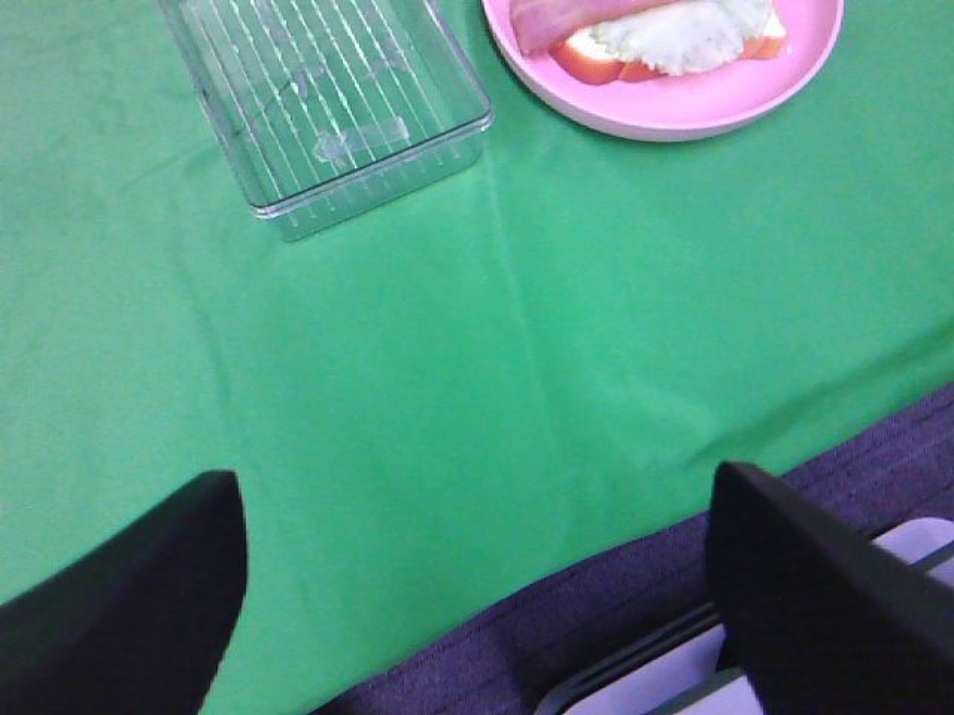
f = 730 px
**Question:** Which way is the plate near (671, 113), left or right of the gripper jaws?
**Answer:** right

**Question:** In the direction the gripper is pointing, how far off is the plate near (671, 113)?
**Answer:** around 13 inches

